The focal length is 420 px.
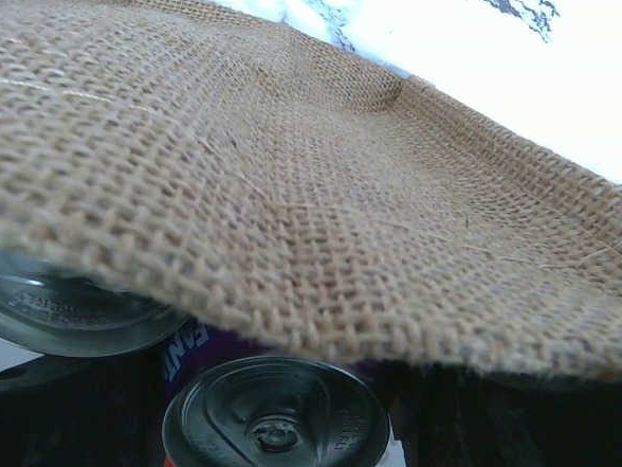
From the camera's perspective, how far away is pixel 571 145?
0.192 meters

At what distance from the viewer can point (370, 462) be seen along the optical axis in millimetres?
96

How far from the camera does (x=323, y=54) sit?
0.159 metres

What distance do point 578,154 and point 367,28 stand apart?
0.115 metres

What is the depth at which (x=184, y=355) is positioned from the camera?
84 millimetres

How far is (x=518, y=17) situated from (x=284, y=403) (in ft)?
0.556

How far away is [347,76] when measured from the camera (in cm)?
15.9

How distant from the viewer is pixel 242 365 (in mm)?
81

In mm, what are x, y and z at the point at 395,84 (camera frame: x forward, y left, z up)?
(168, -34, 60)

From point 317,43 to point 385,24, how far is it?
0.092 feet

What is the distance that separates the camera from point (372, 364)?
87mm

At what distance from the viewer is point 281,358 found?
0.081 metres

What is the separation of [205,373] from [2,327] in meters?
0.048

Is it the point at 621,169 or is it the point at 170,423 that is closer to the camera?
the point at 170,423

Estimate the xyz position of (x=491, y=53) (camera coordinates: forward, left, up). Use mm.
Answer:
(171, -74, 73)

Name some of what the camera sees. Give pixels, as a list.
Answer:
- burlap wall (311, 196)

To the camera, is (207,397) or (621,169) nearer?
(207,397)

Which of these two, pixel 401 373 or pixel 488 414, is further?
pixel 401 373
